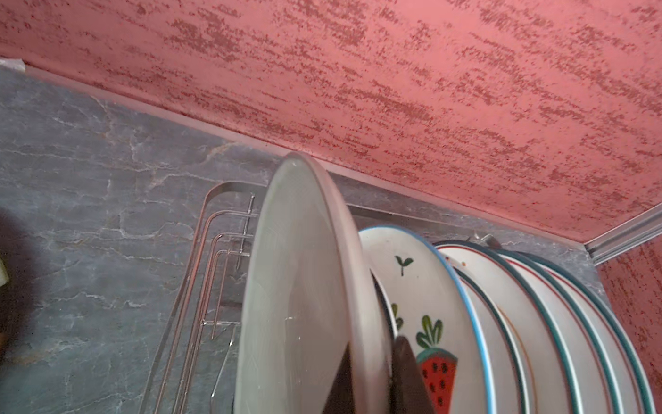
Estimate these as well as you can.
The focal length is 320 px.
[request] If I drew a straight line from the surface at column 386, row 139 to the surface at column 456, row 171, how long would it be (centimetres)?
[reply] Close to 13.2 centimetres.
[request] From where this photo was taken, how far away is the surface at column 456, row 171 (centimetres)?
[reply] It's 48.2 centimetres away.
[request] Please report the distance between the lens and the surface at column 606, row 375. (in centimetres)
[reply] Somewhere near 17.7 centimetres.
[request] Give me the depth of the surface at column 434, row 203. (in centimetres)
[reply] Estimated at 49.3 centimetres.
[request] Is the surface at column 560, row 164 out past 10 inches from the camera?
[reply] yep
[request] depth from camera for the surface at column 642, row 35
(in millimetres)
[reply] Looks like 283 millimetres.
